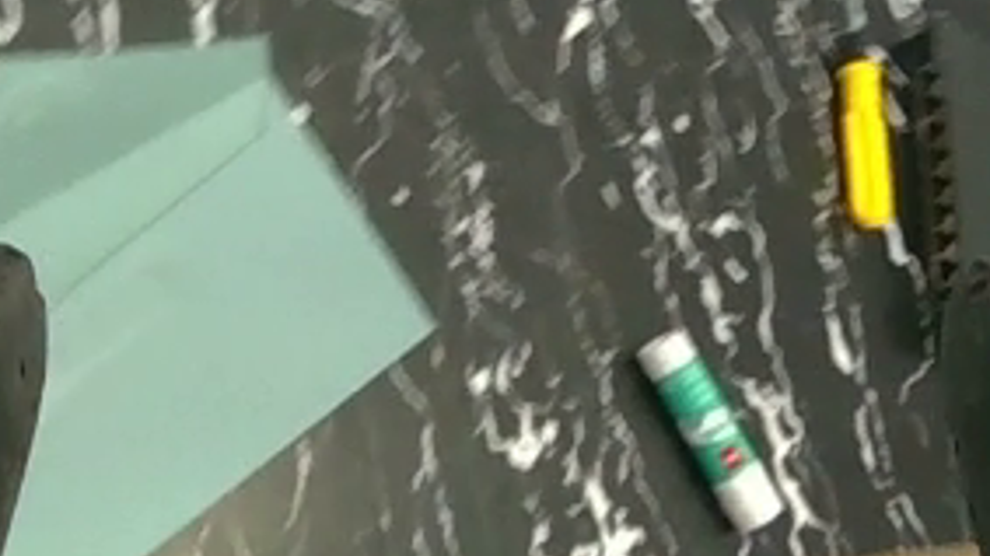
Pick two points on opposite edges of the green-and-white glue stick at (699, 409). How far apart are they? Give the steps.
Physical size ≈ 8.3 cm
Endpoints: (659, 336), (762, 523)
Apparent size = √((762 - 659)² + (523 - 336)²) = 213 px
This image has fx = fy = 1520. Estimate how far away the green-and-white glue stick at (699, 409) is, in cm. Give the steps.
Distance from the camera = focal length × physical size / apparent size = 1520 × 8.3 / 213 = 59.2 cm
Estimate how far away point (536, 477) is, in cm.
55.5
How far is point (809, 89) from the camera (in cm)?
72.6
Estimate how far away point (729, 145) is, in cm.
67.9
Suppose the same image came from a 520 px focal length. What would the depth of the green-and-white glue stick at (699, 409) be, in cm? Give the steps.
Distance from the camera = focal length × physical size / apparent size = 520 × 8.3 / 213 = 20.3 cm
